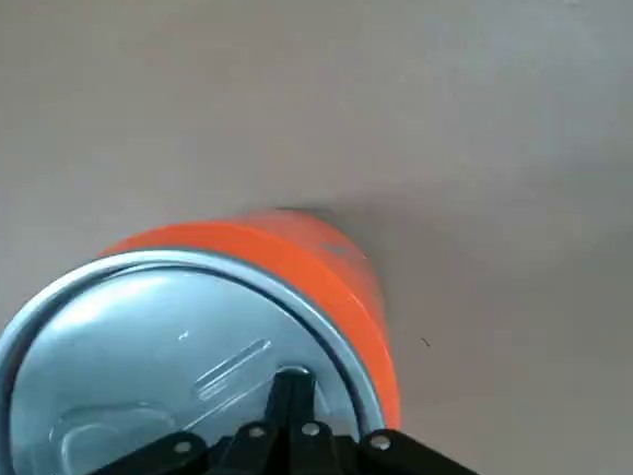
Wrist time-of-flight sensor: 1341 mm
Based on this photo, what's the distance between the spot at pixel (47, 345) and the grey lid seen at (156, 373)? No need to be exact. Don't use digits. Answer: Forty-three millimetres
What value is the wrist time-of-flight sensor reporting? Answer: The wrist time-of-flight sensor is reporting 1341 mm.
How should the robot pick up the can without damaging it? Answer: Grip it gently around its sides so the thin metal doesn't dent.
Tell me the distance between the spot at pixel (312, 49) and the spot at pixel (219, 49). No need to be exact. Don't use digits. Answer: Seventy-seven millimetres
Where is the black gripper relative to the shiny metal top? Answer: Over its lower right part
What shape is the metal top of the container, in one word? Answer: Round
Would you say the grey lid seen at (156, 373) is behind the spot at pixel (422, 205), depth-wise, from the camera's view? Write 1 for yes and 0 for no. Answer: 0
